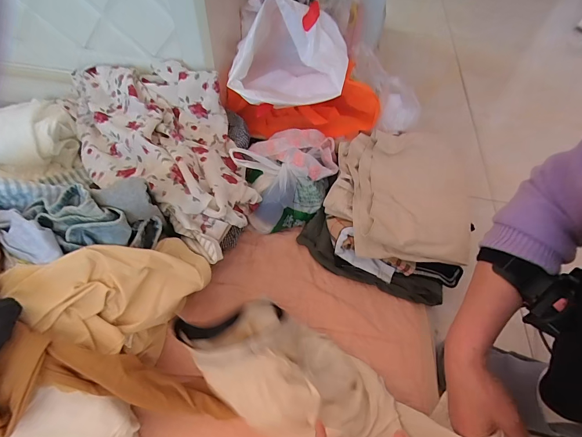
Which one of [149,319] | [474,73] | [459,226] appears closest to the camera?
[149,319]

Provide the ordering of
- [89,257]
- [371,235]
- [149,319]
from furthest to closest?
1. [371,235]
2. [149,319]
3. [89,257]

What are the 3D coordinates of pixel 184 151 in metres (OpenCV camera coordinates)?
(-0.173, -0.108, 0.524)

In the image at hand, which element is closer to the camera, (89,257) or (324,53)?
(89,257)

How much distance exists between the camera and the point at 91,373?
0.369 metres

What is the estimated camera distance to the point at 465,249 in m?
0.518

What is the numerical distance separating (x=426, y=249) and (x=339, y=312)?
17.7 cm

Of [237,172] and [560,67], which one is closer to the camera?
[237,172]

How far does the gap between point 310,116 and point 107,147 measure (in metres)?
0.413

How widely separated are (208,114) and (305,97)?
0.658ft

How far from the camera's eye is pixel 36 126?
2.049ft

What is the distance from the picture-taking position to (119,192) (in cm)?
38.3

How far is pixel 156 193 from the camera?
1.584 ft

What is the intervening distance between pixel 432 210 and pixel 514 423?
1.079ft

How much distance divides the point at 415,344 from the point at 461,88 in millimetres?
1003

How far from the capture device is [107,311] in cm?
41.0

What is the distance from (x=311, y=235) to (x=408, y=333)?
0.234m

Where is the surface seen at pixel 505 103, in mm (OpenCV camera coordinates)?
(743, -399, 1123)

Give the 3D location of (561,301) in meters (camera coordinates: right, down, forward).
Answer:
(0.271, 0.083, 0.324)

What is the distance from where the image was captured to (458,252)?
51.5cm

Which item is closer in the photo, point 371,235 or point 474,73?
point 371,235

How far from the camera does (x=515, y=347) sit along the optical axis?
552 millimetres

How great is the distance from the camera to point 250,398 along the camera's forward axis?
39.1 centimetres
